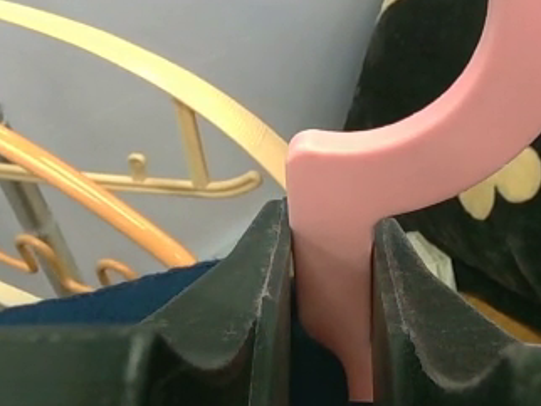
depth of the surface at (74,182) = 25.7cm.
farther one between the surface at (244,257) and the surface at (187,61) = The surface at (187,61).
farther from camera (the surface at (417,99) vs the surface at (143,69)) = The surface at (417,99).
the surface at (509,176) z distance from camera = 52.8cm.
